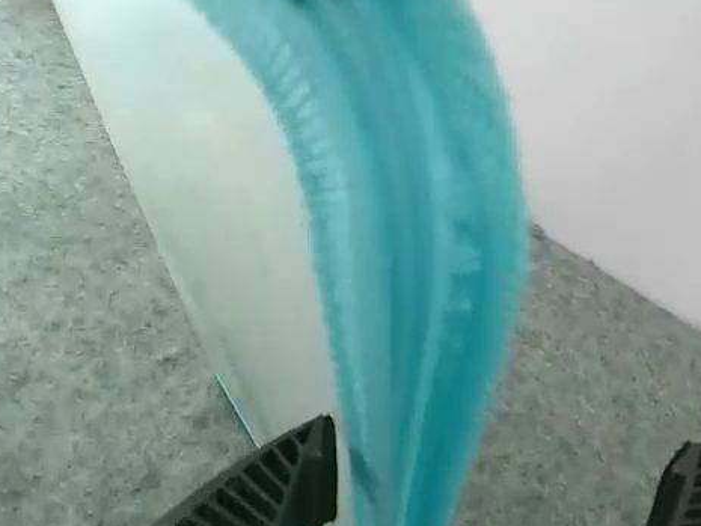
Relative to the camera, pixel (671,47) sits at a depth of 32.9 cm.
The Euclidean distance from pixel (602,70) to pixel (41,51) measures 30.4 cm.
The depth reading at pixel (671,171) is 35.4 cm.
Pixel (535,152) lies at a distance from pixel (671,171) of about 7.3 cm.
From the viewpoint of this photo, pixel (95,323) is 27.8 cm away.
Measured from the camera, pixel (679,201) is 35.9 cm away.
